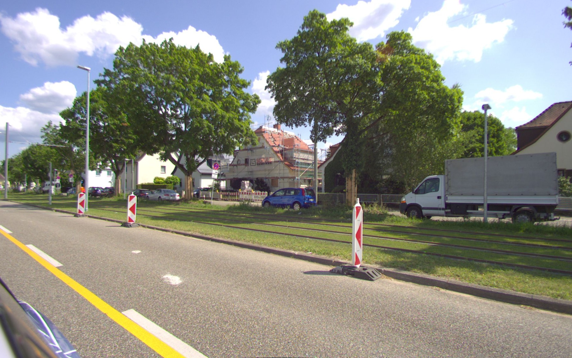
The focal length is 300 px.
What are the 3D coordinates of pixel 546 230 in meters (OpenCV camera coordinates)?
(8.69, 1.66, 9.74)

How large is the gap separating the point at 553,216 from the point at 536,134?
16.1 metres

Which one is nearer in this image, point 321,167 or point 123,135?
point 321,167

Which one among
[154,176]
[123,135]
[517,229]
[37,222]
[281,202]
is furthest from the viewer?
[154,176]

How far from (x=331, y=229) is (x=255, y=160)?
1160 inches

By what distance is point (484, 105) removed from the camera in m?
11.5

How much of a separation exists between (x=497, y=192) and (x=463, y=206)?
4.36 ft

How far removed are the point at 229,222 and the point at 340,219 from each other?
5228mm

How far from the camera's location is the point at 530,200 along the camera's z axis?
37.1 ft

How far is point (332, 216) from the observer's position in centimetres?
1496

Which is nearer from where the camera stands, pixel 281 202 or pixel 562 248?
pixel 562 248

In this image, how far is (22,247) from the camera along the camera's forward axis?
7403mm

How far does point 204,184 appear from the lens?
166 ft

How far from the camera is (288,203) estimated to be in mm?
19225

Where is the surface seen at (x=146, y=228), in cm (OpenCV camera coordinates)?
(-504, 181, 1111)

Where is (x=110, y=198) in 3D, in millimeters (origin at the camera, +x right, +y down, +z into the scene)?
(-22319, 2545, 38741)

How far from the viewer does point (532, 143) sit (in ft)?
71.8

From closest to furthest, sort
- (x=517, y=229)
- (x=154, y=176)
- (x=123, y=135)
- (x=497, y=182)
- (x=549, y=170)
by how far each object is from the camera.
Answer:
(x=517, y=229) < (x=549, y=170) < (x=497, y=182) < (x=123, y=135) < (x=154, y=176)

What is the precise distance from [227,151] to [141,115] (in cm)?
839

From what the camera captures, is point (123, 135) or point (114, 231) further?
point (123, 135)

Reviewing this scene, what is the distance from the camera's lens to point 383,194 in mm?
25061

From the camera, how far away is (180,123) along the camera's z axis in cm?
3238

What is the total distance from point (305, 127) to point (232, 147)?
15802 mm
